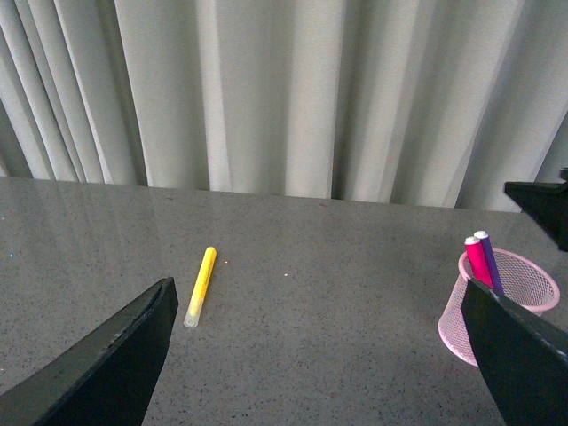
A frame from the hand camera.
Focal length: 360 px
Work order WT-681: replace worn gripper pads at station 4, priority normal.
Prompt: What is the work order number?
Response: WT-681

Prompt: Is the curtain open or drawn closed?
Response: The curtain is drawn closed.

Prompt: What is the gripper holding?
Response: The gripper doesn't appear to be holding anything.

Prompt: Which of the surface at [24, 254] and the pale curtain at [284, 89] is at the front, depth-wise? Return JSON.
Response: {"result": "surface at [24, 254]"}

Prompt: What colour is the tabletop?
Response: Dark grey

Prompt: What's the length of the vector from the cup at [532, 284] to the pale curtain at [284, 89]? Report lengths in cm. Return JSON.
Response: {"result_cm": 44.5}

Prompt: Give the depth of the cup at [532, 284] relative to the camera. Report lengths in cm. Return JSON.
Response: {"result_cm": 35.9}

